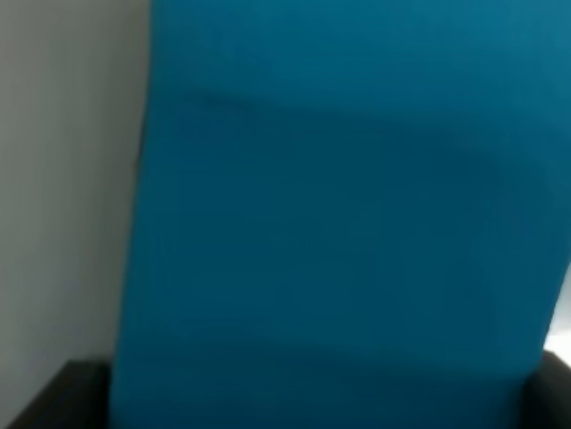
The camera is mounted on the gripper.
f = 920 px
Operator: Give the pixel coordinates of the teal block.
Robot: [385, 198]
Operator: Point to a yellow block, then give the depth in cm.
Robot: Not found.
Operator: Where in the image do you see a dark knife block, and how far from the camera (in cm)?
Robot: Not in frame.
